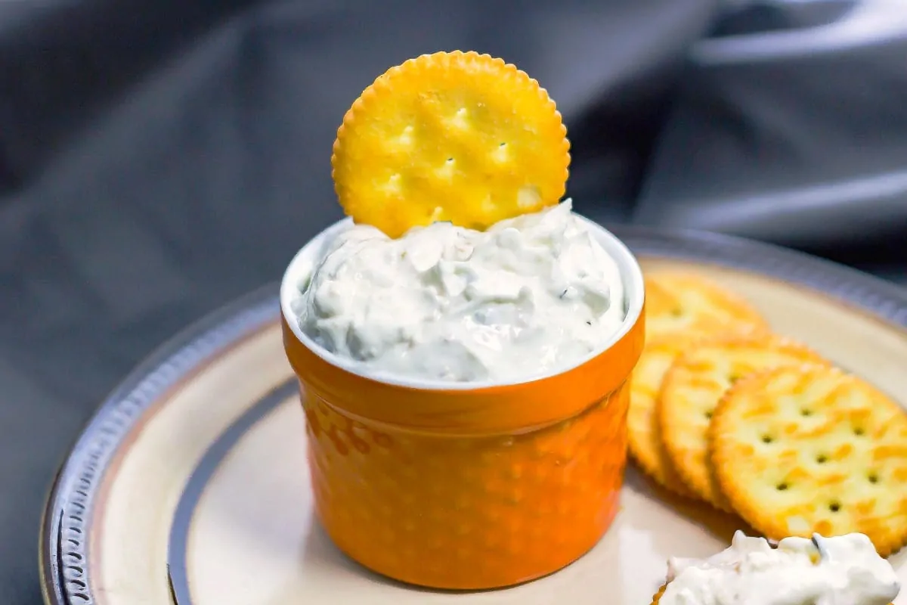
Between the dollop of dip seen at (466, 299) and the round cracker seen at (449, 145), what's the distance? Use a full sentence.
The round cracker seen at (449, 145) lies at a distance from the dollop of dip seen at (466, 299) of about 4.1 centimetres.
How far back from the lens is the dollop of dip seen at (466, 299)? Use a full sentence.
The dollop of dip seen at (466, 299) sits 29.3 centimetres from the camera.
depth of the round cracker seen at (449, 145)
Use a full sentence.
The round cracker seen at (449, 145) sits 31.8 centimetres from the camera.
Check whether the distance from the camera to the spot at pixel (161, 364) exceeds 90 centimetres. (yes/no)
No
